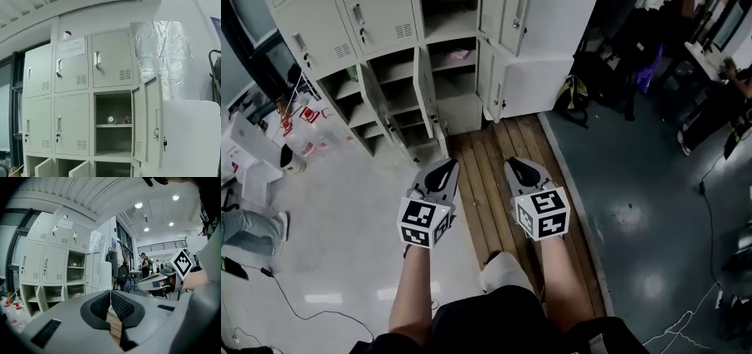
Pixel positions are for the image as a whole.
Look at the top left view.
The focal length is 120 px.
| measured depth of point (17, 76) | 198cm. |
| more remote of point (98, 19) and point (111, 95) | Point (98, 19). |
| camera depth of point (142, 97) | 72cm. |
| camera-to-point (171, 48) distance | 101cm. |
| nearest to cam (point (115, 126)|point (102, 60)) | Point (115, 126). |
